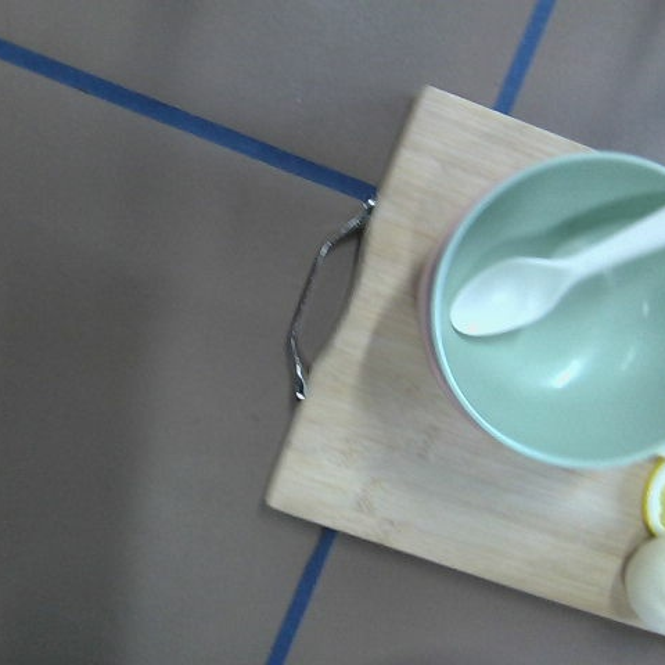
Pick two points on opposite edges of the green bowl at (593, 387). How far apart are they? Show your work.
Actual size ~ 13.2 cm
Edges: (564, 157), (564, 466)
Size in pixels = 466 - 157 = 309 px
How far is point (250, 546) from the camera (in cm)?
35.8
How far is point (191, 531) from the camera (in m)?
0.35
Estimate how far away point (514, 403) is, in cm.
30.6
